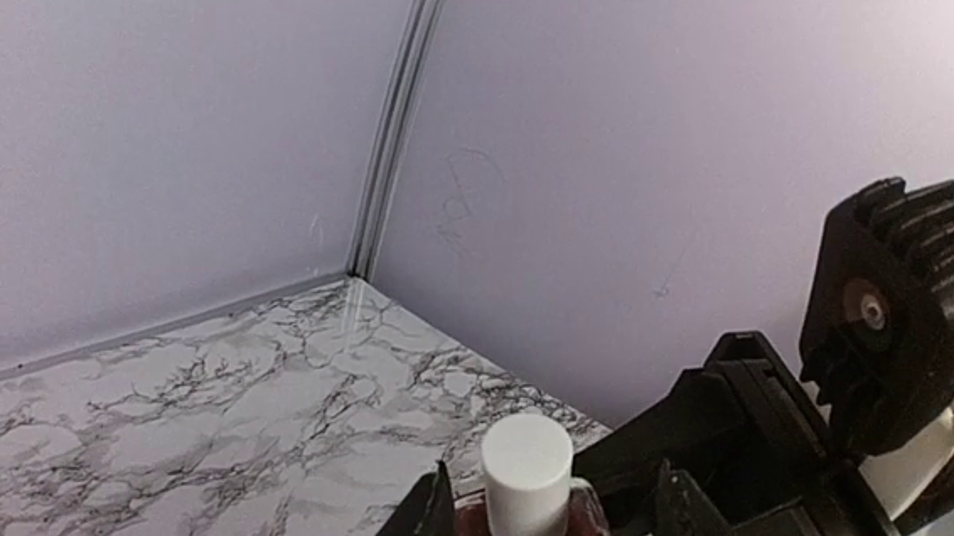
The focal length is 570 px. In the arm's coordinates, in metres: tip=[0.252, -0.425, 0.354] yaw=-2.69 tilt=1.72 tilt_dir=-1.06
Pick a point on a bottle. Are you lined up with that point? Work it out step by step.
Bottle: pixel (533, 530)
Where the gripper would land if it went straight down: (555, 499)
Gap right in the image ~ -0.002 m
Gap up in the image ~ -0.001 m
Image right, in the arm's axes = (cos(yaw), sin(yaw)) = (cos(-2.69), sin(-2.69)) = (-0.900, -0.436)
Image up, in the arm's axes = (-sin(yaw), cos(yaw)) = (0.436, -0.900)
Move = gap right * image right + gap up * image up = -0.002 * (-0.900, -0.436) + (-0.001) * (0.436, -0.900) = (0.001, 0.002) m
Goal = tip + move = (0.252, -0.425) + (0.001, 0.002) = (0.253, -0.423) m
Length of the move = sqrt(0.001**2 + 0.002**2) = 0.002 m
Lined up (within 0.02 m)? 0.002 < 0.02, so yes
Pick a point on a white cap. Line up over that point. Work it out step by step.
White cap: pixel (526, 452)
Where the gripper would land if it went straight down: (555, 499)
Gap right in the image ~ -0.008 m
Gap up in the image ~ -0.001 m
Image right, in the arm's axes = (cos(yaw), sin(yaw)) = (cos(-2.69), sin(-2.69)) = (-0.900, -0.436)
Image up, in the arm's axes = (-sin(yaw), cos(yaw)) = (0.436, -0.900)
Move = gap right * image right + gap up * image up = -0.008 * (-0.900, -0.436) + (-0.001) * (0.436, -0.900) = (0.007, 0.004) m
Goal = tip + move = (0.252, -0.425) + (0.007, 0.004) = (0.259, -0.421) m
Length of the move = sqrt(0.007**2 + 0.004**2) = 0.008 m
Lined up to begin with (within 0.02 m)? 0.008 < 0.02, so yes
